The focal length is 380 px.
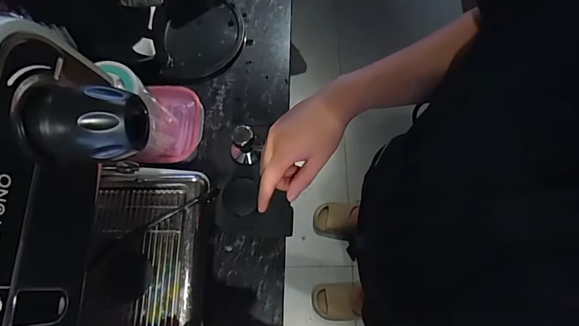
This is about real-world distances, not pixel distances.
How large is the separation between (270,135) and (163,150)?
0.287 meters

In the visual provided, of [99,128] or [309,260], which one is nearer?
[99,128]

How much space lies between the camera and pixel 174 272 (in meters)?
0.471

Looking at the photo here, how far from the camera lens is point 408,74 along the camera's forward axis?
1.349 ft

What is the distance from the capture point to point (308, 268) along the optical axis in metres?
1.432

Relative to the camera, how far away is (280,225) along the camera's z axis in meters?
0.649

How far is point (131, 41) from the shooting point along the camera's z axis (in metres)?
0.705

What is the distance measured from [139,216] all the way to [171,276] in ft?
0.280

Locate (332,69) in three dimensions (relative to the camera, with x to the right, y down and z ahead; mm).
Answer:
(206, -445, 1821)

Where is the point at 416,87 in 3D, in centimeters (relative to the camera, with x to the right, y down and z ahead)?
(14.1, -8.3, 42.1)

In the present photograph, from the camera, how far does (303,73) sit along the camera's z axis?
168.3 centimetres

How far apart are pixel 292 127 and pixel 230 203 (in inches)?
11.28

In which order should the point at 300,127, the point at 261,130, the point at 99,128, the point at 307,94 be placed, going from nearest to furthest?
the point at 99,128 < the point at 300,127 < the point at 261,130 < the point at 307,94

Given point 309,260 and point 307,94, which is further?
point 307,94

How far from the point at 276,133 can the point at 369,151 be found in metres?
1.112

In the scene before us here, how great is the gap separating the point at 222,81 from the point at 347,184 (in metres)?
0.853

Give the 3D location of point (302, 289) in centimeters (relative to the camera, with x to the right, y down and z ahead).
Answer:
(4.9, 46.5, 140.8)

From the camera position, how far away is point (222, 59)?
2.518ft

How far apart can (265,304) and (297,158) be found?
327mm

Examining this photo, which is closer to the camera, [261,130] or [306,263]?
[261,130]

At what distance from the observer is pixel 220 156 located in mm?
699

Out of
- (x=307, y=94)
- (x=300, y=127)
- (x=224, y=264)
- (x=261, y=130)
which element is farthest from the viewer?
(x=307, y=94)

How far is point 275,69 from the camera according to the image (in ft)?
2.482
